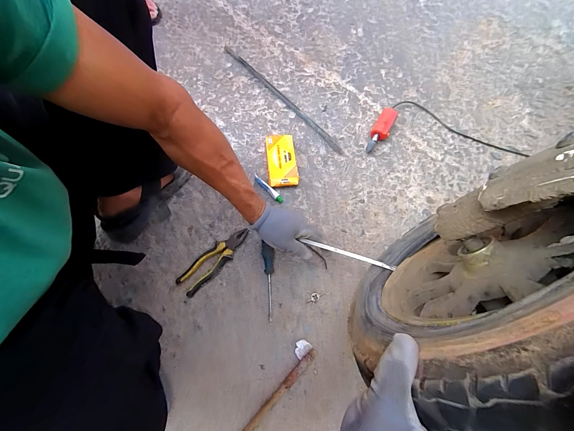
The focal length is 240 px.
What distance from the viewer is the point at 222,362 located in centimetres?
49.3

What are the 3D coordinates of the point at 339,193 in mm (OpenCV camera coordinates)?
(136, -58, 629)

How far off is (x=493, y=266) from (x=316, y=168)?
0.454 metres

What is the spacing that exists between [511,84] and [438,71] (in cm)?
23.7

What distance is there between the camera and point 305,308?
530 mm

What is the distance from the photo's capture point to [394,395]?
184mm

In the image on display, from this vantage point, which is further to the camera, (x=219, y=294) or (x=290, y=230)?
(x=219, y=294)

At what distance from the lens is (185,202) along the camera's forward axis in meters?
0.621

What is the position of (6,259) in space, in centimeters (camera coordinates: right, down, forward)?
(-21.6, 3.4, 18.7)

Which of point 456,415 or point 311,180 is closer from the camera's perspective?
point 456,415

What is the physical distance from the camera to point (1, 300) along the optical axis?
17.8 centimetres

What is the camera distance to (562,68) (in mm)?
820

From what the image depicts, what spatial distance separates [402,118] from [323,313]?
598mm

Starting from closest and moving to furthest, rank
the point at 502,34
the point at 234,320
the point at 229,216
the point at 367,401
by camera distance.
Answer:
the point at 367,401 → the point at 234,320 → the point at 229,216 → the point at 502,34

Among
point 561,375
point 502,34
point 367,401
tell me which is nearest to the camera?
point 561,375

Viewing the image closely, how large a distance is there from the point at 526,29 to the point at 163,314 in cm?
150.9

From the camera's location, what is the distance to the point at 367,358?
25.0 centimetres

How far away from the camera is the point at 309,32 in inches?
33.87

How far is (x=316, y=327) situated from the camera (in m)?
0.516

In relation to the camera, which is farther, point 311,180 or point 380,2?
point 380,2

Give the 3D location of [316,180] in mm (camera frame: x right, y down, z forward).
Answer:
(78, -92, 642)

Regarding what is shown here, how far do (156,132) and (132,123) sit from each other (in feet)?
0.116
